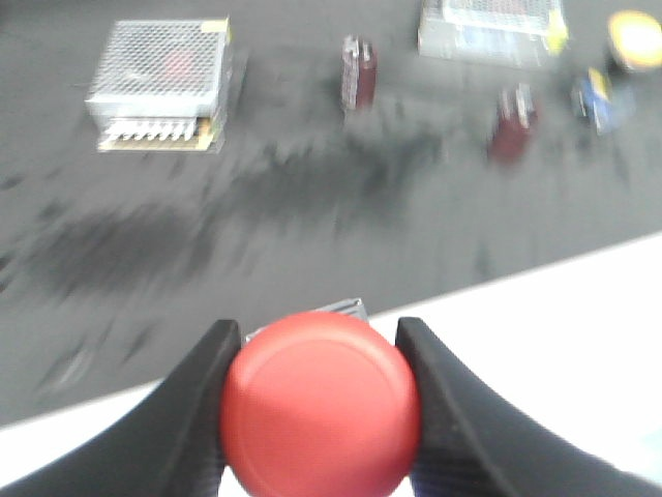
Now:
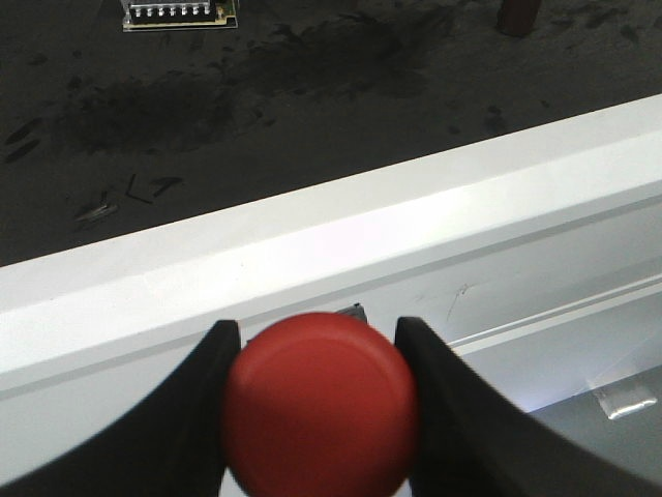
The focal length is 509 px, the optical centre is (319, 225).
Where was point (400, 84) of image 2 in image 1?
[386, 226]
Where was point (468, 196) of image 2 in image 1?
hidden
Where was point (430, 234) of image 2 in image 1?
hidden
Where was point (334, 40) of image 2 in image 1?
[320, 171]
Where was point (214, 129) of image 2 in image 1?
[192, 275]
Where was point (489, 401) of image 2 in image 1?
on the gripper
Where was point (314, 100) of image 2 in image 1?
[297, 243]
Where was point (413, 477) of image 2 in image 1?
on the gripper
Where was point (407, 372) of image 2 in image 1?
on the gripper
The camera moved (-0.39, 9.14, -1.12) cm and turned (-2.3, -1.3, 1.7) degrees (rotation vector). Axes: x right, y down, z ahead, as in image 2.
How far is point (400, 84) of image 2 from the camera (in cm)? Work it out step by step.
Match in image 1: (386, 226)
Lens distortion: small
Corrected for the turn = (386, 226) rotated by (2.3, 1.3, -1.7) degrees = (398, 203)
Parallax in y = 203 − 84 = 119 px
Pixels from centre = 203 − 225 = -22 px
Depth = (focal length × move down − pixels from centre × move ahead) / parallax = (509 × 9.14 − (-22) × (-1.12)) / 119 = (4652.26 − 24.64) / 119 = 4627.62 / 119 = 38.9 cm
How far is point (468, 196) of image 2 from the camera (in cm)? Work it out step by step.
Match in image 1: hidden, so can't triangulate
Estimated depth ≈ 30.2 cm
